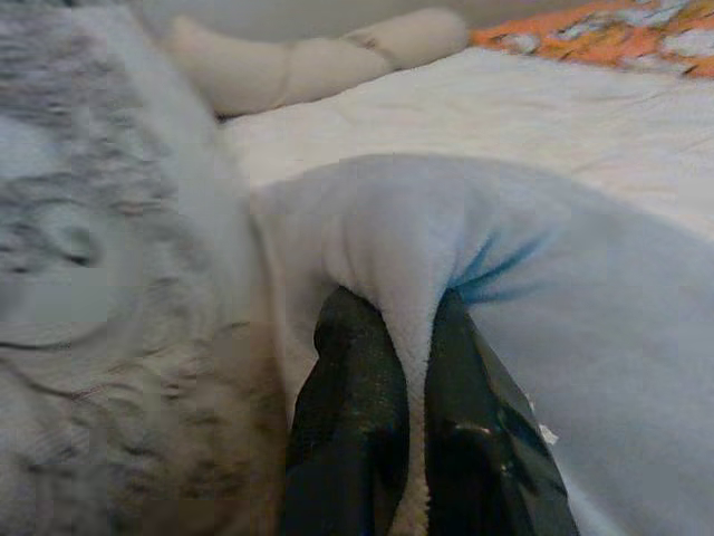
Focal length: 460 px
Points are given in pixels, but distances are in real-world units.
| distance from the spot at pixel <417, 423> to the spot at pixel <302, 142> | 769 mm |
| camera range to the spot at pixel <417, 423> | 65 mm |
| the spot at pixel <696, 30> depth from viewpoint | 842 mm |
| range to the spot at pixel <315, 108> | 911 mm |
